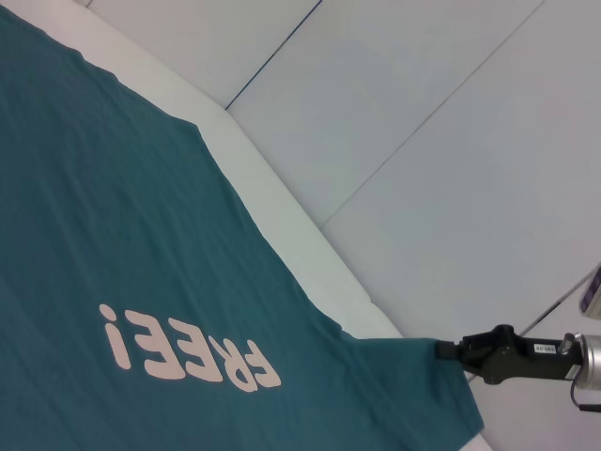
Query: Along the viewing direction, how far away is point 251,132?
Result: about 121.6 cm
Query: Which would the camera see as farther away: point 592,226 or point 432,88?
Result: point 432,88
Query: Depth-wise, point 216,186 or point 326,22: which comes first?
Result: point 216,186
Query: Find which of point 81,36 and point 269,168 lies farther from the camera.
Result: point 269,168
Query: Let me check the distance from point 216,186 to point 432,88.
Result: about 48.4 cm
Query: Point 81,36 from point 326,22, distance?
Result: about 52.5 cm
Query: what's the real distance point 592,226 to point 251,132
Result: about 67.4 cm
